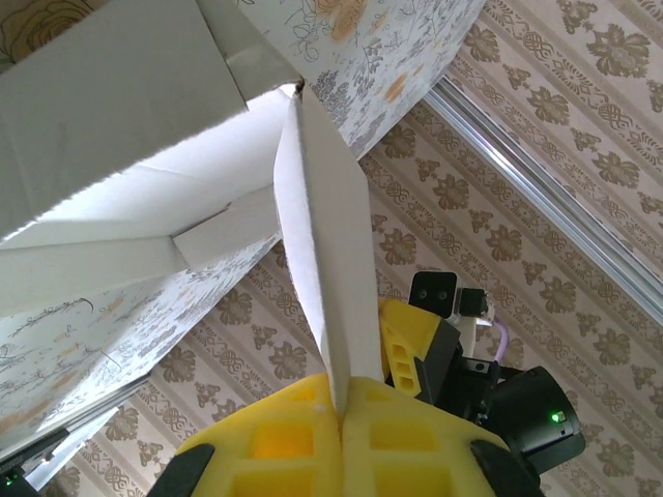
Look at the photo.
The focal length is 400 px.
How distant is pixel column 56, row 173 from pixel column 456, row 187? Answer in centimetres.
Looks like 71.8 centimetres.
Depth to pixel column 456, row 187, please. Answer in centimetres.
Its depth is about 74.1 centimetres.
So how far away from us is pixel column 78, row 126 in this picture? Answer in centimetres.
I'd say 8.9 centimetres.
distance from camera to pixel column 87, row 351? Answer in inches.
Pixel column 87, row 351 sits about 13.2 inches away.
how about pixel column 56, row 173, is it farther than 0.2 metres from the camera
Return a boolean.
false
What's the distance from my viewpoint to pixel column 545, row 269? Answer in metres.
0.731 metres from the camera.
